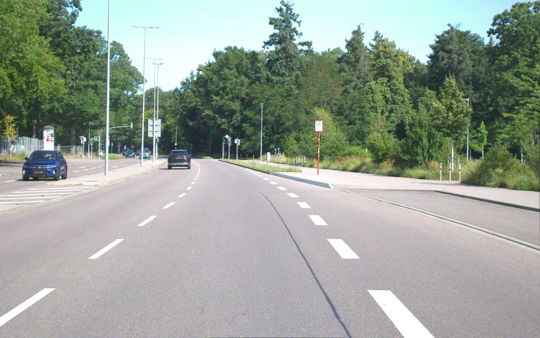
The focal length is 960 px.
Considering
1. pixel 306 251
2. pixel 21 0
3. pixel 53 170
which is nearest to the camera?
pixel 306 251

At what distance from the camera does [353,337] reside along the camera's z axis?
7.77 meters

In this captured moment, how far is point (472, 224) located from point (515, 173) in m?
22.4

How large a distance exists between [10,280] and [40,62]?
6262 centimetres

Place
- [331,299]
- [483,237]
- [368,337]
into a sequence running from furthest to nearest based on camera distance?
[483,237] > [331,299] > [368,337]

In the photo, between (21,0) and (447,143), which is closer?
(21,0)

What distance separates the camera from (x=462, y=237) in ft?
55.2

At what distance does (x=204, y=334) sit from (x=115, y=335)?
723 millimetres

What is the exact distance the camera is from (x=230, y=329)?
8074 mm

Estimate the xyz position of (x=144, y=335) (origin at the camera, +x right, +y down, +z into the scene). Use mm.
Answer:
(-1010, 1372, 7871)

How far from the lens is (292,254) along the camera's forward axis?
45.5 ft

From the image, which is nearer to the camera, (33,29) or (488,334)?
(488,334)

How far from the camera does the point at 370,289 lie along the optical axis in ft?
34.1

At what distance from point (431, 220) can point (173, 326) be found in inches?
509

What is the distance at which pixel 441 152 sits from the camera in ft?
199

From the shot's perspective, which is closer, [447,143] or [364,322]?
[364,322]

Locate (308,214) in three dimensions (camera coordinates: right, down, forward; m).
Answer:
(0.91, 1.09, 21.78)

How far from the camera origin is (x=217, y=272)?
1181 centimetres

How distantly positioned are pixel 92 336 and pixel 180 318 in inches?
41.4

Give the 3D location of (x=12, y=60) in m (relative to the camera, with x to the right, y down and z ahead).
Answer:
(-18.76, -7.63, 70.80)

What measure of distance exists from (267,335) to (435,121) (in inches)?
2143

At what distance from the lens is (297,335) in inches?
309

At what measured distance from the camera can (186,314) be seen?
28.9 feet
